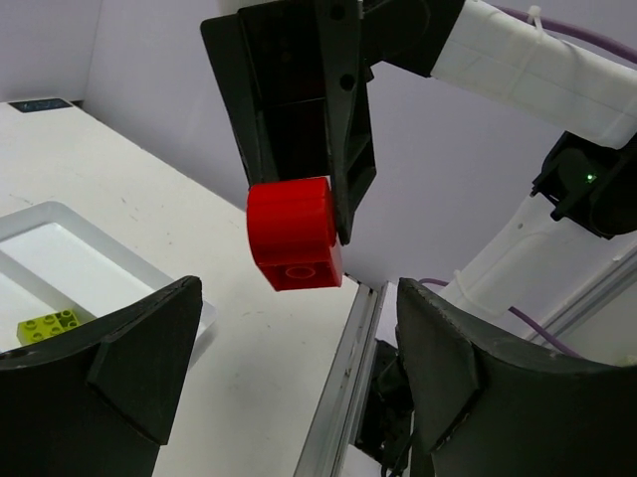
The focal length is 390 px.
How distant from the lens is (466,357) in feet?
0.265

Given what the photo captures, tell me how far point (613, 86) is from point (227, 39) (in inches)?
11.47

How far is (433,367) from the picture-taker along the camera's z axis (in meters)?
0.102

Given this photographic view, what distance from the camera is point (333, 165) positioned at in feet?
0.623

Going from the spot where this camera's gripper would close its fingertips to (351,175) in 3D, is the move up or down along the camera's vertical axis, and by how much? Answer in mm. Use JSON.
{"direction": "up", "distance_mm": 56}

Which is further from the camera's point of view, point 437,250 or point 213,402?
point 437,250

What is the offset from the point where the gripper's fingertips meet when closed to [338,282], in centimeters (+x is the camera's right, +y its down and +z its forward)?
(1.8, 0.2, 3.0)

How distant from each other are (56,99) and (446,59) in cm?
76.7

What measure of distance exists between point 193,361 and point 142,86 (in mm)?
596

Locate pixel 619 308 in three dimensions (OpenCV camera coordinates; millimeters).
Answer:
(510, 110, 639)

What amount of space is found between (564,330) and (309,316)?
1.528 ft

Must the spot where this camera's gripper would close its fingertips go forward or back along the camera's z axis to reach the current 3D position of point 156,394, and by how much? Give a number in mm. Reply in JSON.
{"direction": "back", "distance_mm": 42}

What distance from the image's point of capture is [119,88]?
2.620 feet

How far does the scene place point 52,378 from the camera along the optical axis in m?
0.065

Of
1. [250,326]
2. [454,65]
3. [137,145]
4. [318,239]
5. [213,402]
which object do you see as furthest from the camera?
[137,145]

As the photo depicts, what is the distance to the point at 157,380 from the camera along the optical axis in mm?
108

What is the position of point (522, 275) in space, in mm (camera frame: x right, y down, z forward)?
(216, 34, 398)

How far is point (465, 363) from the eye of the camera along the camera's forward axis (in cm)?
8.1

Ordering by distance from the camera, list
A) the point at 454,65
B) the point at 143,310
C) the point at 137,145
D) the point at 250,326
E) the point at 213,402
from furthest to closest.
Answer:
the point at 137,145, the point at 250,326, the point at 213,402, the point at 454,65, the point at 143,310

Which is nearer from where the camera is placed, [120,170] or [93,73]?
[120,170]

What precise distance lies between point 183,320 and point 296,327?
0.461 meters

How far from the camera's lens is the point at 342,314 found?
659mm

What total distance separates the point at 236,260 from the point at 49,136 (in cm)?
38.0

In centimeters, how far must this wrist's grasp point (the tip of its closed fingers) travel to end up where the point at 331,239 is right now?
2.7

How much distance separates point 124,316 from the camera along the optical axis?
0.331ft

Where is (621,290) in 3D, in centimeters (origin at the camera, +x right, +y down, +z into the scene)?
(51.3, 8.0, 63.8)
